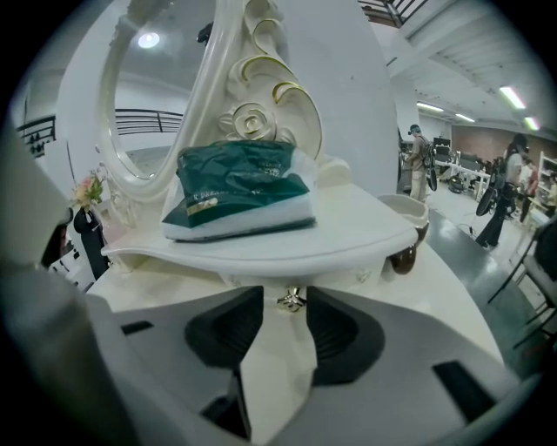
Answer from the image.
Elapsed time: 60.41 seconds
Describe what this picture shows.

A gripper is in front of a cream dressing table with an ornate mirror and a green and white plastic packet on it, while people stand in a large, bright room in the background.

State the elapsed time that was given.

The elapsed time given is 60.41 seconds.

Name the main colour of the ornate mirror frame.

The mirror frame is mostly white or cream.

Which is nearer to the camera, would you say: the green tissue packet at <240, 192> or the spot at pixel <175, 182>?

green tissue packet at <240, 192>

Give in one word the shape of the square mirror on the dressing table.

Oval

